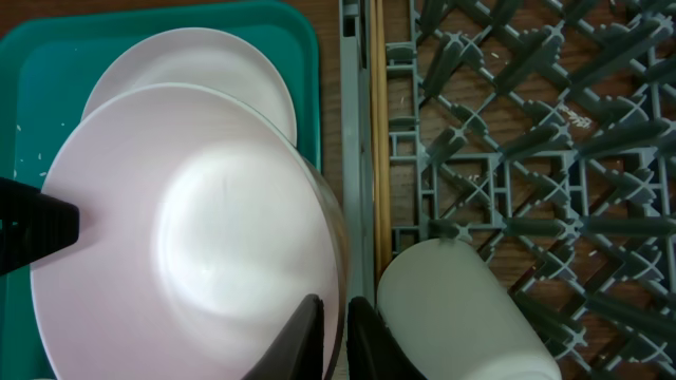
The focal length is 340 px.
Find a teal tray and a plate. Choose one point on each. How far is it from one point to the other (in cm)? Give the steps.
Teal tray: pixel (59, 51), depth ≈ 31.7 cm
Plate: pixel (195, 56), depth ≈ 29.2 cm
Offset in the image plane ≈ 13.8 cm
Depth offset = 31.7 − 29.2 = 2.5 cm
Distance = √(offset in the image plane² + depth offset²) = √(13.8² + 2.5²) = 14.0 cm
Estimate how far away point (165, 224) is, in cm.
14.7
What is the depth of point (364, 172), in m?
0.199
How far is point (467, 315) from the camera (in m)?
0.168
